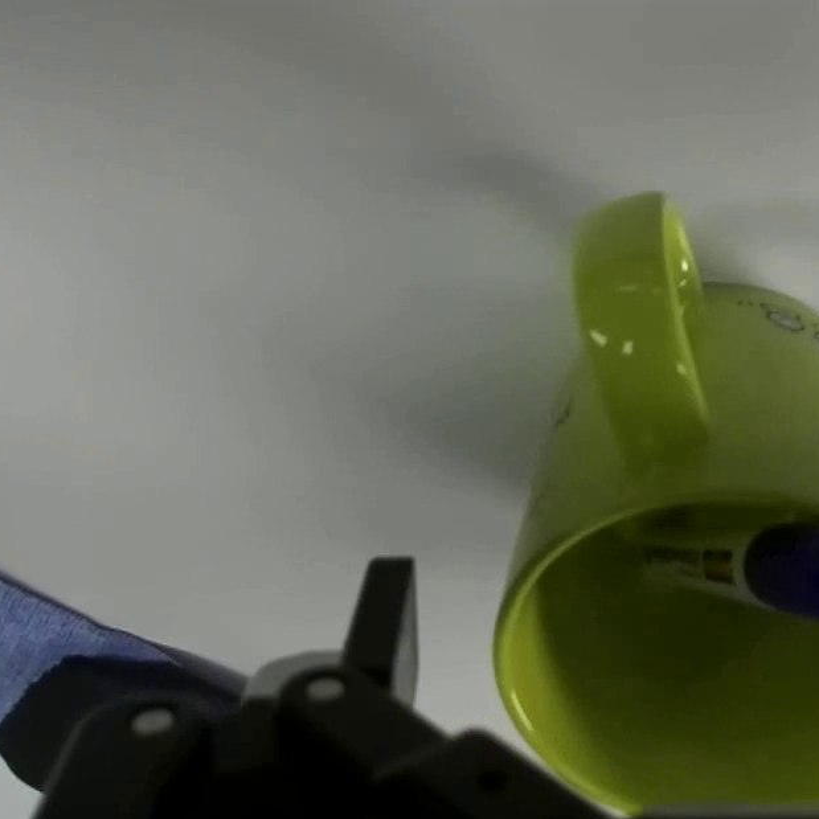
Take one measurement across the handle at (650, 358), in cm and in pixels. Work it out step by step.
Physical span ≈ 5.1 cm
Endpoints: (616, 202), (673, 458)
Apparent span = sqrt((673 - 616)^2 + (458 - 202)^2) = 262 px
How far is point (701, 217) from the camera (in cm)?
23.5
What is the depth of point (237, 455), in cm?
29.8
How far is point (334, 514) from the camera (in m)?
0.305
